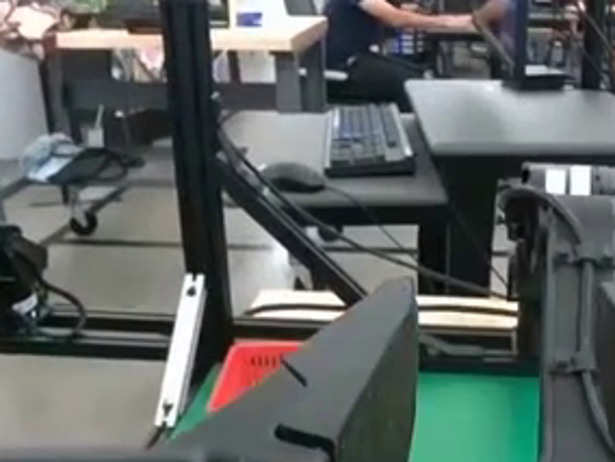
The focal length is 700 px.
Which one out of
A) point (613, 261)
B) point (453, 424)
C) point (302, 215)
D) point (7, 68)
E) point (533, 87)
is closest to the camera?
point (613, 261)

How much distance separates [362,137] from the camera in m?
1.310

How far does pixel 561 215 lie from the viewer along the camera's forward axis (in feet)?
1.321

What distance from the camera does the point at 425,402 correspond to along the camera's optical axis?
71.4 centimetres

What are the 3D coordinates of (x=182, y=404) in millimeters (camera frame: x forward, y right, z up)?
(731, -116, -168)

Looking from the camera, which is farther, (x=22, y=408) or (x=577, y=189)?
(x=22, y=408)

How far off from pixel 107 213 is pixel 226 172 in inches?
118.09

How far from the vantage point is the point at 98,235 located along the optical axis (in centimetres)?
334.9

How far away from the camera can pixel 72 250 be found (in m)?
3.195

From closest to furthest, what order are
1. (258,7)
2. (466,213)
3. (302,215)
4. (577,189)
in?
(577,189) → (302,215) → (466,213) → (258,7)

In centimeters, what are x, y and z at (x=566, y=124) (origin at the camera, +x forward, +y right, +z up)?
(115.1, 44.8, 18.4)

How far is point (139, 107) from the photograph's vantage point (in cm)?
329.0

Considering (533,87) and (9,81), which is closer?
(533,87)

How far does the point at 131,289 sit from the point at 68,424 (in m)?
0.781

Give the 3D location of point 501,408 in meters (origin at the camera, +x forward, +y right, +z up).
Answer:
(0.690, 0.195, -0.179)

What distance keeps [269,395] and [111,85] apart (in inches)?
131.95

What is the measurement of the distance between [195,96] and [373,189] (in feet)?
1.607

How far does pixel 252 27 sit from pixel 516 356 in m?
2.077

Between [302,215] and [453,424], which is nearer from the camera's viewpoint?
[453,424]

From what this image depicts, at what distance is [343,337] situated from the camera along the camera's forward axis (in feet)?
0.275

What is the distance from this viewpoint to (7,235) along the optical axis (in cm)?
82.6

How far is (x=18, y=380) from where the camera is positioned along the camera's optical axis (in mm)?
2311

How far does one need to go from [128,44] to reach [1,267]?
180.8cm
